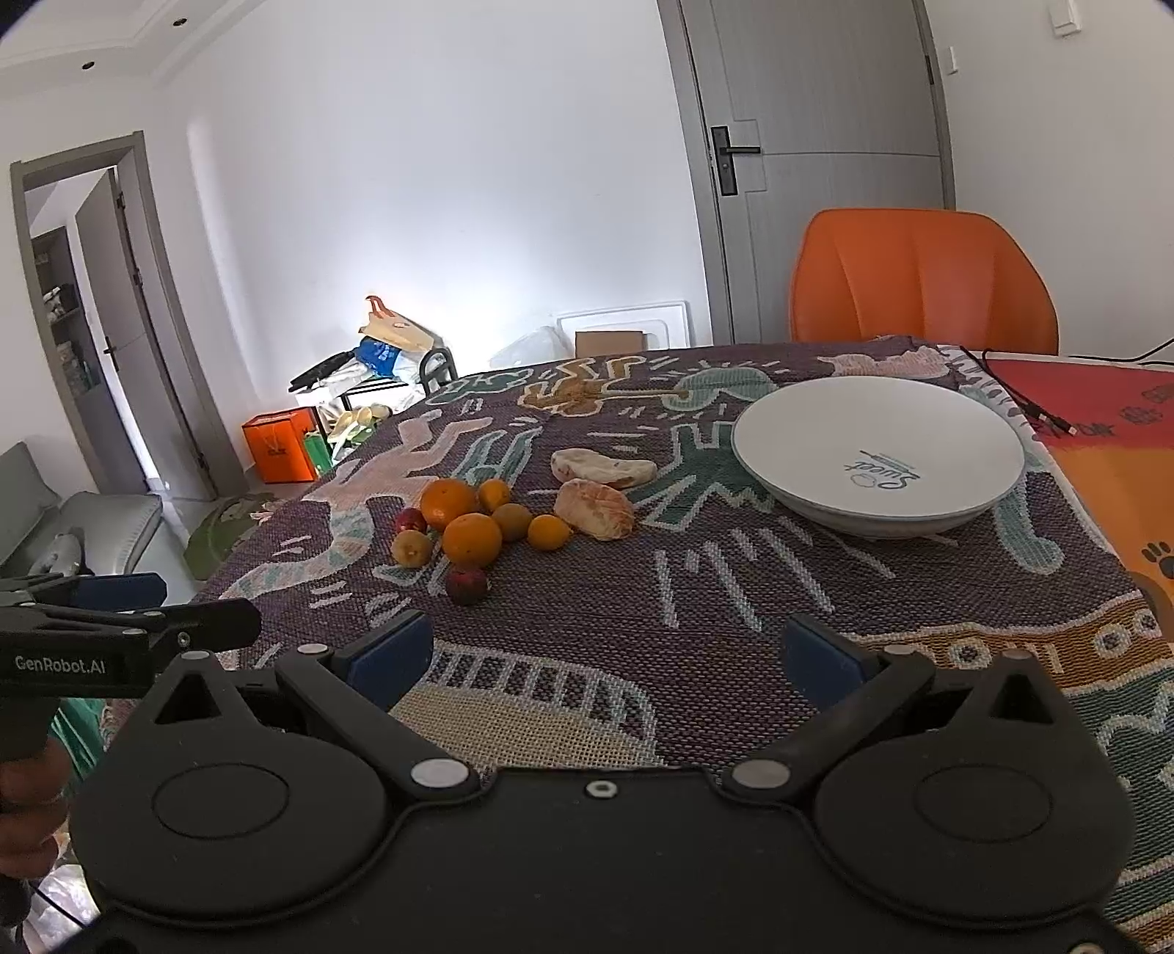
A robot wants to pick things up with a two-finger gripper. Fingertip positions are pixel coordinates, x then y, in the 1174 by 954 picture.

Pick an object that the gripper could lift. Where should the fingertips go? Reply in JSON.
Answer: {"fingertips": [[398, 578], [434, 538]]}

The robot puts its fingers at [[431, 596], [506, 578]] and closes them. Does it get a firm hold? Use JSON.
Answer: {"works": true}

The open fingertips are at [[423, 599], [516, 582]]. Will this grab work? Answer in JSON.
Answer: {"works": true}

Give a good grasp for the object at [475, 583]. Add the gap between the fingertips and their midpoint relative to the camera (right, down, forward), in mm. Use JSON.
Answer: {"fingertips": [[429, 598], [509, 580]], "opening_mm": 52, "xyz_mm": [-81, 63, 321]}

